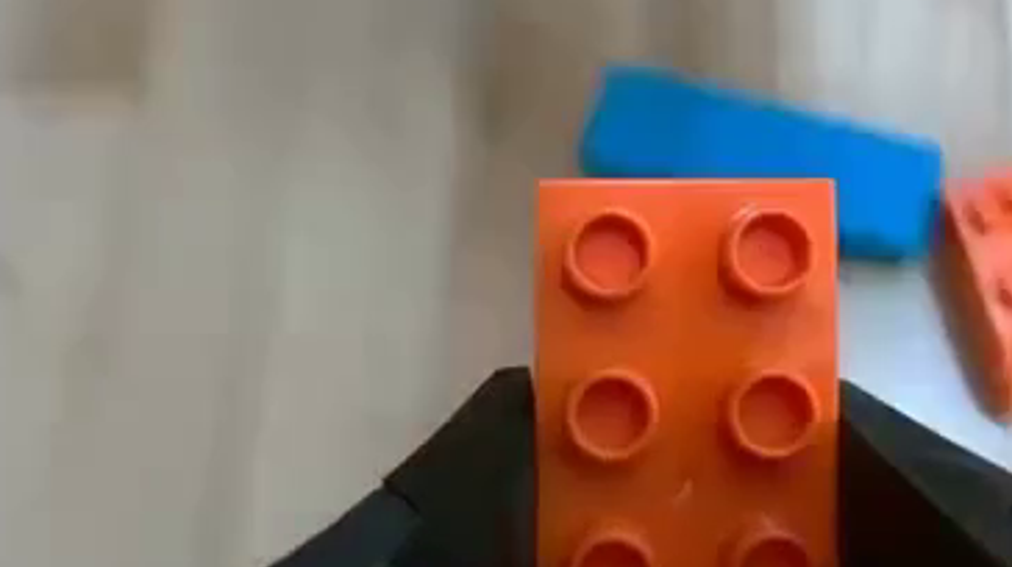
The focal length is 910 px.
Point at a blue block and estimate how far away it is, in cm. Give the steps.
Pixel: (674, 129)
Edges: (589, 119), (936, 211)
Span in pixels = √((936 - 589)² + (211 - 119)²) = 359 px
True span ≈ 7.6 cm
Depth = focal length · true span / span in pixels = 910 · 7.6 / 359 = 19.3 cm
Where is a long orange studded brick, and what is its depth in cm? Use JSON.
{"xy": [685, 284], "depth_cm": 9.2}
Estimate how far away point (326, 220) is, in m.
0.220
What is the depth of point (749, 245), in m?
0.093
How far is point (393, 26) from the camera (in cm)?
23.1
